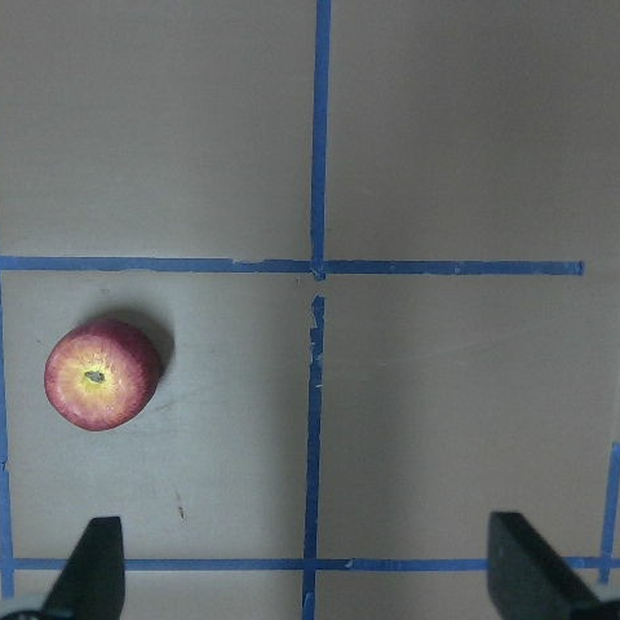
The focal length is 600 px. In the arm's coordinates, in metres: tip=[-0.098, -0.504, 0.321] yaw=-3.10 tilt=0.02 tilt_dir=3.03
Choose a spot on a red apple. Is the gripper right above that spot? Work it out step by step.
Red apple: at (103, 364)
Spot straight below the gripper: (266, 343)
Offset right in the picture ≈ -0.107 m
Offset up in the picture ≈ -0.002 m
Picture right, in the arm's axes = (cos(yaw), sin(yaw)) = (cos(-3.10), sin(-3.10)) = (-0.999, -0.042)
Picture up, in the arm's axes = (-sin(yaw), cos(yaw)) = (0.042, -0.999)
Move = offset right × picture right + offset up × picture up = -0.107 × (-0.999, -0.042) + (-0.002) × (0.042, -0.999) = (0.107, 0.006) m
New position = tip + move = (-0.098, -0.504) + (0.107, 0.006) = (0.009, -0.498) m
Length of the move = √(0.107² + 0.006²) = 0.107 m
Lined up (within 0.02 m)? 0.107 ≥ 0.02, so no
